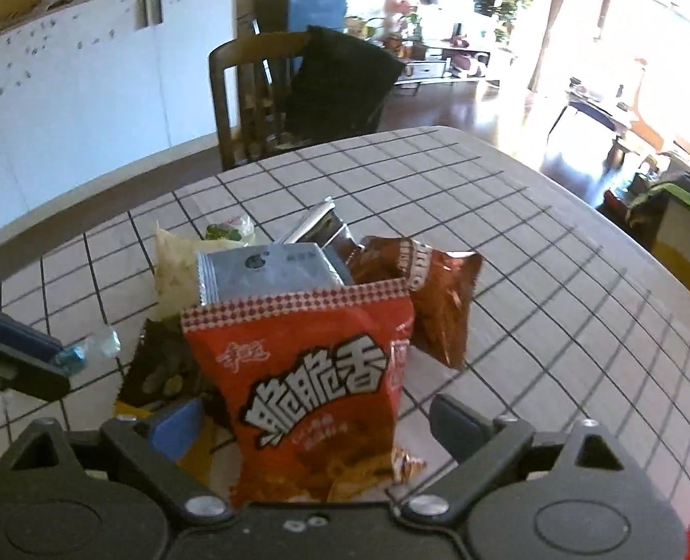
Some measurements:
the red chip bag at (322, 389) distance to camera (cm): 12.5
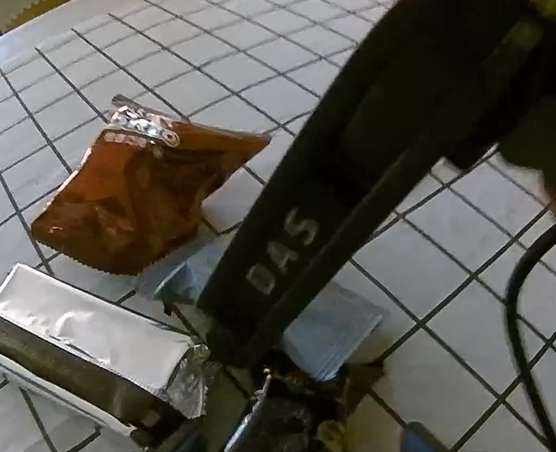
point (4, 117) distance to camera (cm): 33.0
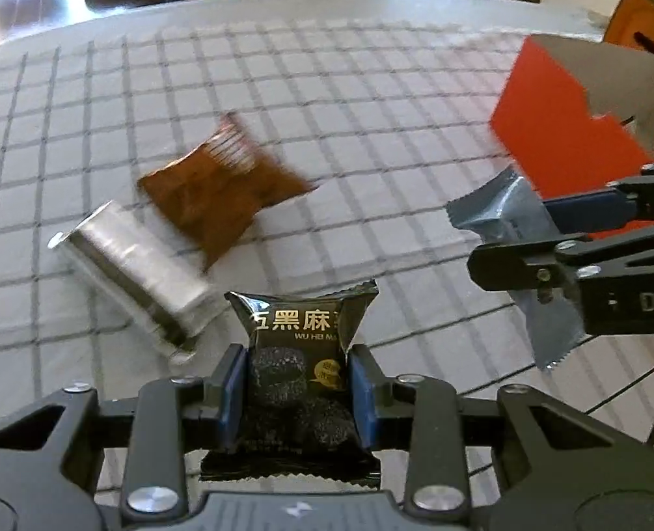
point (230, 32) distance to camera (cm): 49.4
